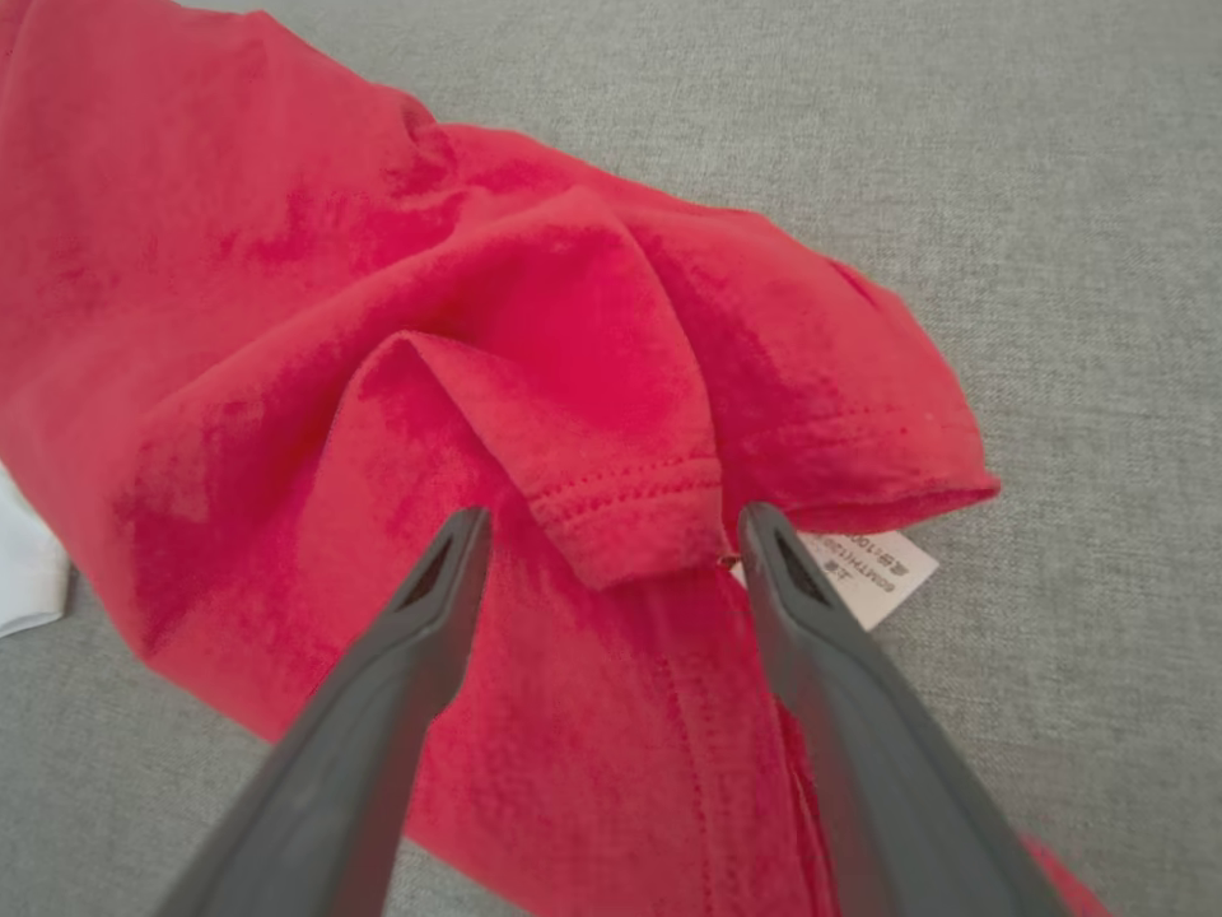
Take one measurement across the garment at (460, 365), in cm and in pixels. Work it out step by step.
Actual span ≈ 16.7 cm
Edges: (248, 727), (580, 162)
Span in the image = √((580 - 248)² + (727 - 162)²) = 655 px
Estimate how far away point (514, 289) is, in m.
0.127
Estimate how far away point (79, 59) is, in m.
0.195
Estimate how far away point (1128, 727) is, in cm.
11.4
